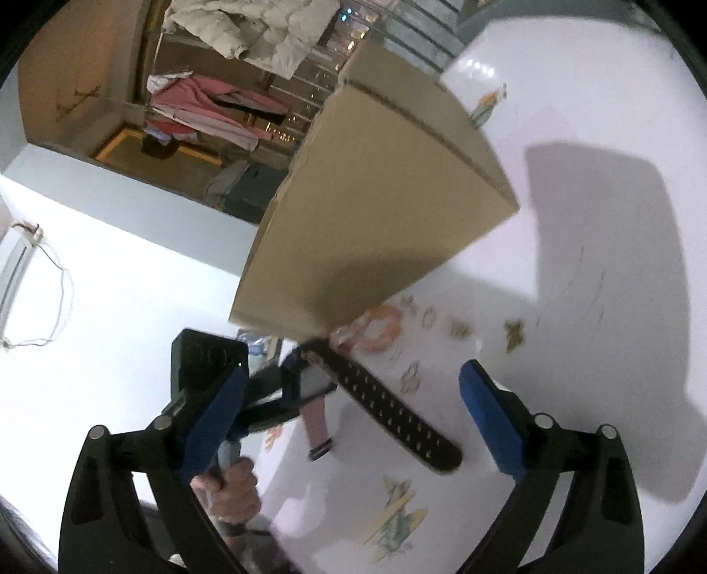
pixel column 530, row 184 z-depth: 12.0 cm
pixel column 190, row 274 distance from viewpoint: 105.1 cm
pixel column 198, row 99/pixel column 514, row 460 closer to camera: Pixel column 514, row 460
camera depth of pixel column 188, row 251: 96.2 cm
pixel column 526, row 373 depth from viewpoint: 9.5 cm
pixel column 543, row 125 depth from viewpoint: 11.3 cm
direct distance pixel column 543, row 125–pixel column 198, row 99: 180.1 cm
